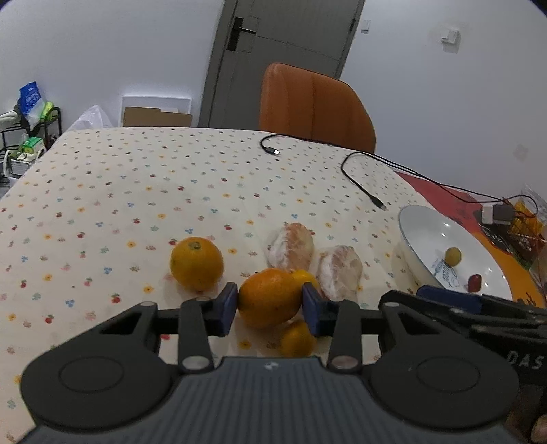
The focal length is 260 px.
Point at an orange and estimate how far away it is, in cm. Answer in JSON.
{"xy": [196, 262], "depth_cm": 16.5}
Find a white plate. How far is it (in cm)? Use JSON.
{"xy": [428, 233], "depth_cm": 31.7}
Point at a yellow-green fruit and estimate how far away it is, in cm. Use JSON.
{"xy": [453, 256], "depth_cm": 27.7}
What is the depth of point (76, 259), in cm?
16.3
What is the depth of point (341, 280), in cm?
20.1
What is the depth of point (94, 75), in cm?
107.3
